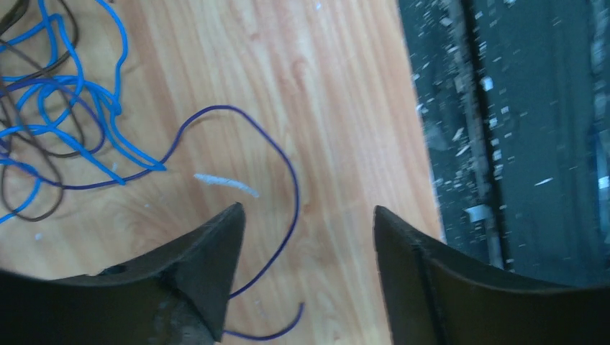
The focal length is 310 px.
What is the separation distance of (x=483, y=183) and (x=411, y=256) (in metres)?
0.119

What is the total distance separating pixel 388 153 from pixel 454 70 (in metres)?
0.058

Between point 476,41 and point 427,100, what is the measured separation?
0.039 m

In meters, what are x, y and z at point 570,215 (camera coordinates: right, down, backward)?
(0.163, 0.025, -0.192)

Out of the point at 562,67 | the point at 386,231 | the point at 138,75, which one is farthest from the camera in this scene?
the point at 562,67

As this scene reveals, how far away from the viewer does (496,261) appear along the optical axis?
0.199 metres

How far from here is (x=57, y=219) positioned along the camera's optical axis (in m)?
0.157

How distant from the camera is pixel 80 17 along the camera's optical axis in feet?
0.461

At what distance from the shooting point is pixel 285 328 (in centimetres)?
18.7

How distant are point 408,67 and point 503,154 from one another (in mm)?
77

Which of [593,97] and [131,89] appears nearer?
[131,89]

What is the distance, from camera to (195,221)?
16.7 centimetres

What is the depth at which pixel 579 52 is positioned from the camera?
0.169m

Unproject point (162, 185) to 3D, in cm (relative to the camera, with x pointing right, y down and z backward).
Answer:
(-7.7, 0.5, -16.1)

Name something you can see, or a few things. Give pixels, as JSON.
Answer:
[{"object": "purple cable", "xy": [293, 172]}]

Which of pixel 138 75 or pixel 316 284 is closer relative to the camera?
pixel 138 75

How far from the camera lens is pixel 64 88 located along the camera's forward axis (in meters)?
0.146

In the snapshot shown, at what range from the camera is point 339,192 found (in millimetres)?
174
